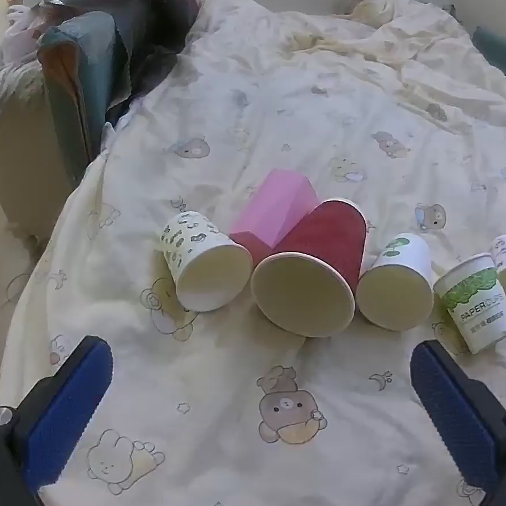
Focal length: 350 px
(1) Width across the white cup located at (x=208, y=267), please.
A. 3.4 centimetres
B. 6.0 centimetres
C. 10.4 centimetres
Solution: B. 6.0 centimetres
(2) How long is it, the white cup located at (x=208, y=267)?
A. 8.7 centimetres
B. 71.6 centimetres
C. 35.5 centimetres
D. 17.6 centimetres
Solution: A. 8.7 centimetres
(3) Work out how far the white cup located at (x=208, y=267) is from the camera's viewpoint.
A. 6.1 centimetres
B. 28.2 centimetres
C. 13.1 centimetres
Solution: B. 28.2 centimetres
